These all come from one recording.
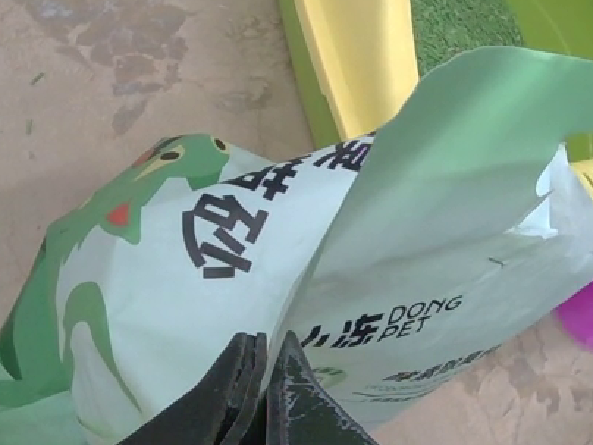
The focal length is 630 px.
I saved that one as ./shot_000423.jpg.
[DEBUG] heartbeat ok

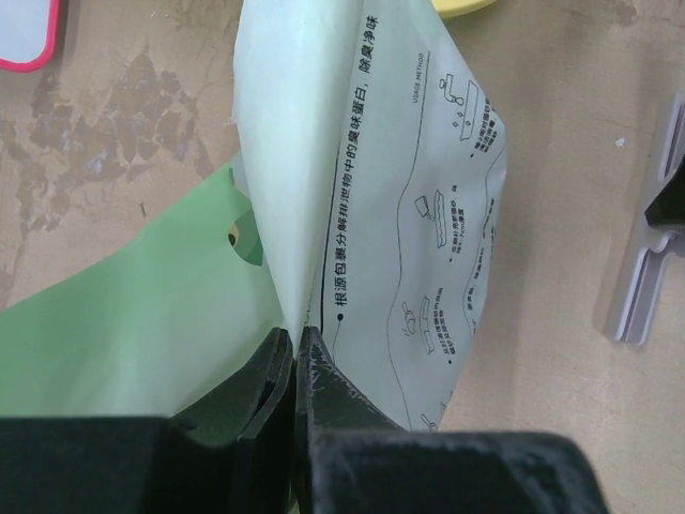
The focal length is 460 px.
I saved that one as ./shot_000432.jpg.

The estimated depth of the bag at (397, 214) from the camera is 0.175 m.
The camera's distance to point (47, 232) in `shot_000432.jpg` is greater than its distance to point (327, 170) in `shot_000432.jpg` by 0.212 m.
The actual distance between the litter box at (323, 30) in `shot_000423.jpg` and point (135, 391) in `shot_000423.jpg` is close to 0.259 m.
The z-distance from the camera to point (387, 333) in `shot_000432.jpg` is 0.176 m.
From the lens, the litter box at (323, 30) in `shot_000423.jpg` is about 0.386 m away.
